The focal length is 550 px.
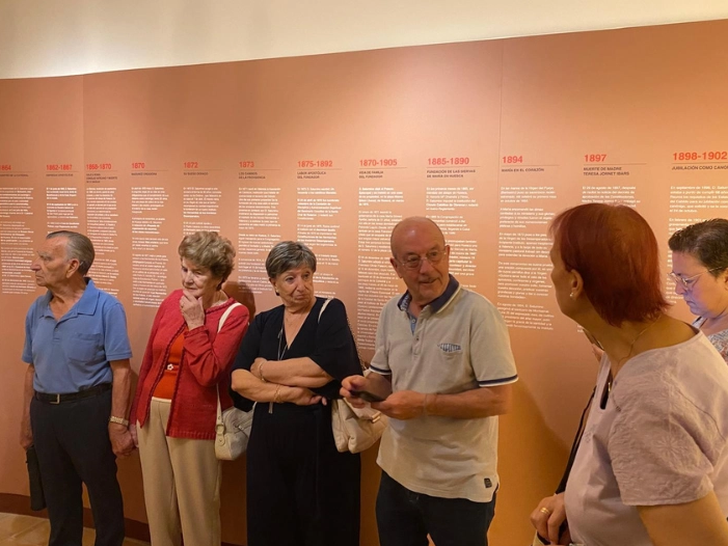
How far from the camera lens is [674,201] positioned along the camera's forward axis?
2309 mm

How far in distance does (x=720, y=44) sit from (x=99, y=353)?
3.13 metres

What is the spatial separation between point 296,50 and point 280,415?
193 centimetres

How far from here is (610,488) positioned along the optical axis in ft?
3.39

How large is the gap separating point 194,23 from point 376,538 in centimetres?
303

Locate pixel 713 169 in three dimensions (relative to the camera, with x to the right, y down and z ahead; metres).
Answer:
(1.43, -0.42, 2.25)

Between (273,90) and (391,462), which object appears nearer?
(391,462)

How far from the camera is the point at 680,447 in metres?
0.90

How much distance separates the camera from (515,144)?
250 centimetres

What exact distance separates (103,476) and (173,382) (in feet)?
2.24

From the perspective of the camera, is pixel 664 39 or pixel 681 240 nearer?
pixel 681 240

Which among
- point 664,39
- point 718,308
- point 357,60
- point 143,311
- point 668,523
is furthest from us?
point 143,311

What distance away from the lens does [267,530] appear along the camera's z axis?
7.93ft

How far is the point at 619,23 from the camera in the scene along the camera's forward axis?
95.7 inches

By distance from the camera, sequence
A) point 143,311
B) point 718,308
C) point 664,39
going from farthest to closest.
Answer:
point 143,311, point 664,39, point 718,308

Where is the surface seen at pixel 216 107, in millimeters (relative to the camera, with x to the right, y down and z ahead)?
(-810, -911, 2967)

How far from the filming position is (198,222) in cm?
307

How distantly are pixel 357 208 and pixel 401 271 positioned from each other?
0.83 m

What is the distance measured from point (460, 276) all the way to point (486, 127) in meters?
0.71

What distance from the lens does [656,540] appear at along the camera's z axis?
92 centimetres

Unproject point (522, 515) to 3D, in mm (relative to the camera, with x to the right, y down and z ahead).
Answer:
(762, 1164, 2663)

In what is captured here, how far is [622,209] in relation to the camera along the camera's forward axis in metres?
1.04

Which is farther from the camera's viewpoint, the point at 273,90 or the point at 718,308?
the point at 273,90
